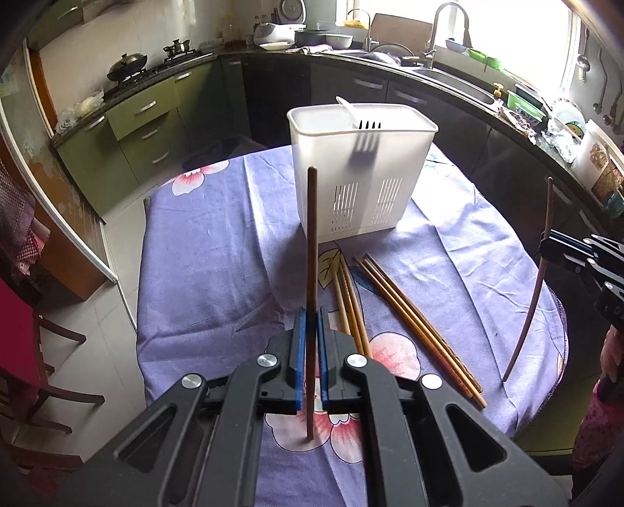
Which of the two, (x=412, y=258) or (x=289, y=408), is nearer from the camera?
(x=289, y=408)

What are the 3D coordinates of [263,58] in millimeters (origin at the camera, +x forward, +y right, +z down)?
(967, -251, -1079)

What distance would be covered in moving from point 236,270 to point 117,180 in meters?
1.657

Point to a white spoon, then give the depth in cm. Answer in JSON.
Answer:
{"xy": [349, 107], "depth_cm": 20.0}

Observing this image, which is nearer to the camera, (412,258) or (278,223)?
(412,258)

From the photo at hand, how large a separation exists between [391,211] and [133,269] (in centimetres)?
140.7

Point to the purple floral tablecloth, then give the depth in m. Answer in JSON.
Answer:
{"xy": [218, 257], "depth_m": 0.299}

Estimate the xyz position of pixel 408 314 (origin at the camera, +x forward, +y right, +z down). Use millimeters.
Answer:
(252, 112, 67)

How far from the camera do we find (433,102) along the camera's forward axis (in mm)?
618

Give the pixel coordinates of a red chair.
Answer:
(23,351)

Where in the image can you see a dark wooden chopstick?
(311, 242)

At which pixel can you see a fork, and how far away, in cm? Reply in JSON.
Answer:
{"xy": [364, 148], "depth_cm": 19.5}

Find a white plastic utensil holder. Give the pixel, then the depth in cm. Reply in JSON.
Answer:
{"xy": [361, 172], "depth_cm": 21.9}

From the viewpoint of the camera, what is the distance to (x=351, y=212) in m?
0.268

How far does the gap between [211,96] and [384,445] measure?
75.60 inches

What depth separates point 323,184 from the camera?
0.223 metres

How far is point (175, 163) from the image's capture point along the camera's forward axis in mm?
1532

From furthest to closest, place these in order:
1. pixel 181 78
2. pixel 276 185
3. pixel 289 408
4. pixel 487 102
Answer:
pixel 181 78 > pixel 487 102 > pixel 276 185 > pixel 289 408

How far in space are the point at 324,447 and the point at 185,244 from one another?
31.1cm

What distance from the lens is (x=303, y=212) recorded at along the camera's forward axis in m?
0.271

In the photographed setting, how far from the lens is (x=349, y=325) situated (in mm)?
248

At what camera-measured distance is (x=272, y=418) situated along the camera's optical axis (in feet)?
0.637

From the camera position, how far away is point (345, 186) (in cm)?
23.1
